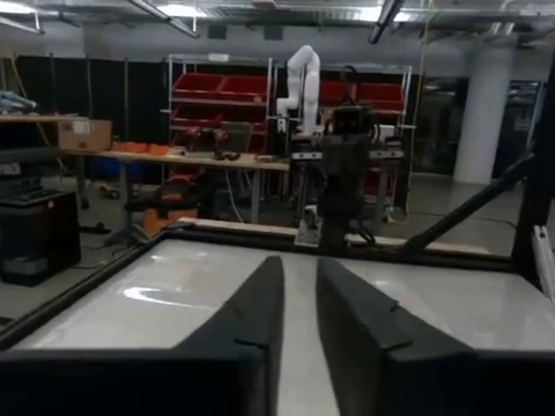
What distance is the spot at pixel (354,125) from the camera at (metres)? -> Maybe 0.609 m.
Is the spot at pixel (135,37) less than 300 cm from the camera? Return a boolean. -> false
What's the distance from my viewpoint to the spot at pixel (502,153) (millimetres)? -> Somewhere near 4727 mm.
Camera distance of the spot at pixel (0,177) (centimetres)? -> I'd say 355.3 cm.
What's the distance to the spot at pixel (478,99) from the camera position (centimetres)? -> It's about 456.7 cm away.
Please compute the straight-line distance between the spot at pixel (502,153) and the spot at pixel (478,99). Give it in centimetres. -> ~75.5 cm
